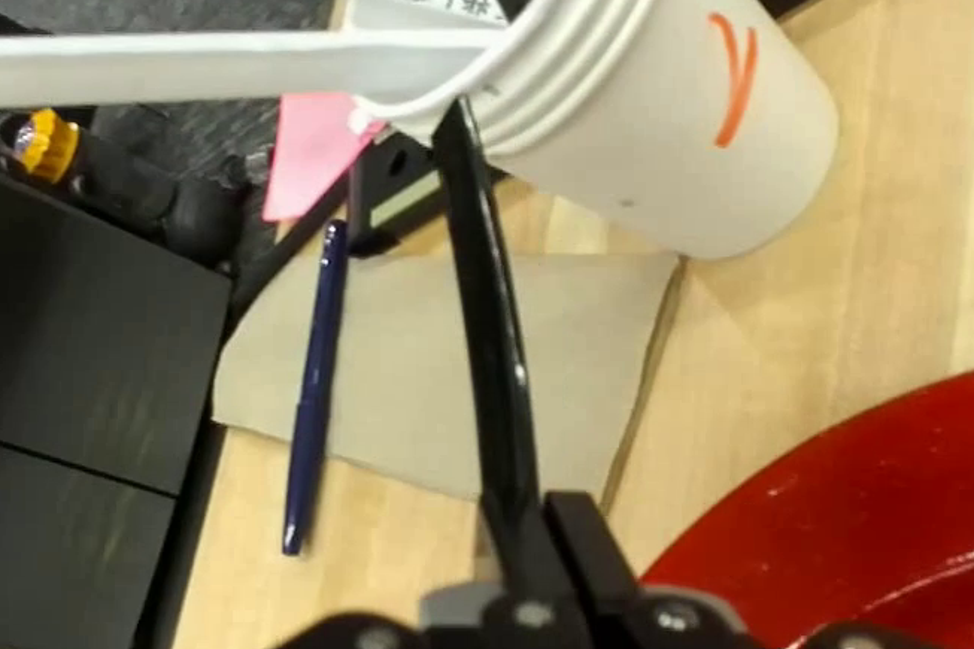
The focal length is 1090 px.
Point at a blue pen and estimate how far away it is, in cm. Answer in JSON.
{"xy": [330, 285], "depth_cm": 44.2}
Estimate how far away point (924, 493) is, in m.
0.20
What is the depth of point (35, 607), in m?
2.37
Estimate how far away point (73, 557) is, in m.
2.42
